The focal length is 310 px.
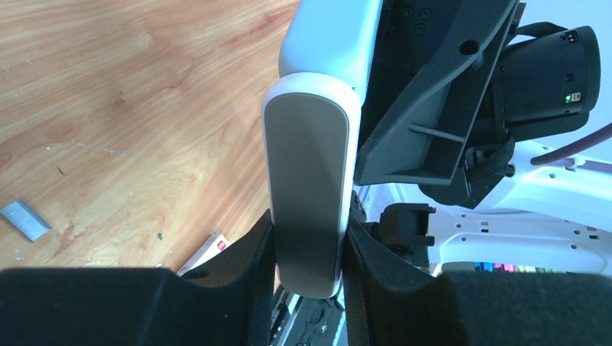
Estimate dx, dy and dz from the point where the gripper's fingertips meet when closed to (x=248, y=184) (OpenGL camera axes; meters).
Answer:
(-0.073, 0.009, -0.214)

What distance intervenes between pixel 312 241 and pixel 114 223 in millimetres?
195

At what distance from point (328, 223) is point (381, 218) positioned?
0.363 meters

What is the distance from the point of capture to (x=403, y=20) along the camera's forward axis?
16.4 cm

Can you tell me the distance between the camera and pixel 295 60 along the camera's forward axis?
8.9 cm

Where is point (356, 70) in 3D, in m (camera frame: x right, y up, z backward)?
(0.013, 0.031, -0.091)

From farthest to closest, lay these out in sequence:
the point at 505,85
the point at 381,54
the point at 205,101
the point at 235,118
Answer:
the point at 235,118 → the point at 205,101 → the point at 505,85 → the point at 381,54

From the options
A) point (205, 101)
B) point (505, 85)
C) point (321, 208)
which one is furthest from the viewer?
point (205, 101)

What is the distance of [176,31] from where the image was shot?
30.8 cm

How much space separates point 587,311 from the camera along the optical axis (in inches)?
1.23

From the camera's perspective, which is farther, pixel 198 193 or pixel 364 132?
pixel 198 193

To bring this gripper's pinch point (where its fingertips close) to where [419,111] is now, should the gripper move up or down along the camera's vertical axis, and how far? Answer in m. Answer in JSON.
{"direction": "up", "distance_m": 0.046}

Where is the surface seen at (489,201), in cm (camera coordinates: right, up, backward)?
(16.6, -2.4, -28.9)

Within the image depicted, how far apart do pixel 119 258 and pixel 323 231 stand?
0.664 ft

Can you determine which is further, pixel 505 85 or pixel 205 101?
pixel 205 101

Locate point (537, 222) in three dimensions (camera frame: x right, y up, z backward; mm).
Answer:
(264, -54, -360)

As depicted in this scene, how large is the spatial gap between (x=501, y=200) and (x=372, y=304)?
0.896 feet

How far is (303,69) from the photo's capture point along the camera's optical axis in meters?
0.089

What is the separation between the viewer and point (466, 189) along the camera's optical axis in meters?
0.254

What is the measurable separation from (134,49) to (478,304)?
31.9cm

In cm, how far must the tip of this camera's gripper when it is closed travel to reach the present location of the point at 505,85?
16.4

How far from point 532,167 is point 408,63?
182mm

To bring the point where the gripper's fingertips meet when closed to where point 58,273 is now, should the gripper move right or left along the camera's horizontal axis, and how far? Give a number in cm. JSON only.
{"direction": "left", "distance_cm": 2.7}

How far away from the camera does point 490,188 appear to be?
0.873 ft

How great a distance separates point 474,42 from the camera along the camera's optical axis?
0.132m

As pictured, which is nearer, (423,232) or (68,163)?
(68,163)

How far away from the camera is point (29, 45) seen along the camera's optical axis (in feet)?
0.689
